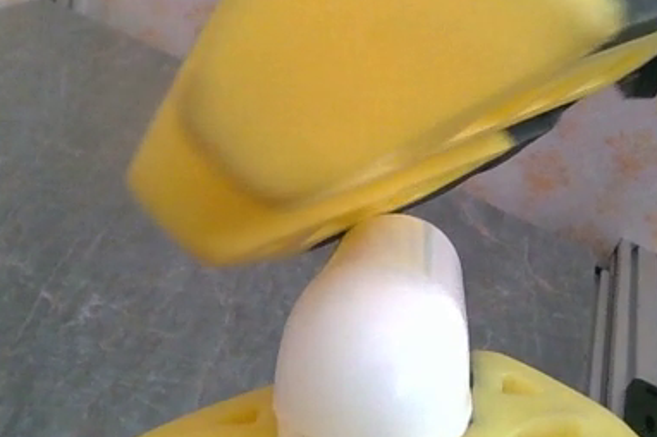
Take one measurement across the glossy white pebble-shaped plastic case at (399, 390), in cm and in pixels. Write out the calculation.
True span ≈ 2.1 cm
Endpoints: (274, 390), (470, 390)
Apparent span = 470 - 274 = 196 px
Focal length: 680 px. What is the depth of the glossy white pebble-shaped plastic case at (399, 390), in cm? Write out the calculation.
Depth = focal length × true span / apparent span = 680 × 2.1 / 196 = 7.3 cm
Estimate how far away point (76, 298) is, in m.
0.452
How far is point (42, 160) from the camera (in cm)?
55.9
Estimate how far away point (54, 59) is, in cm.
70.1
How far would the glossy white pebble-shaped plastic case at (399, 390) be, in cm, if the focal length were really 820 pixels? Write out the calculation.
Depth = focal length × true span / apparent span = 820 × 2.1 / 196 = 8.8 cm
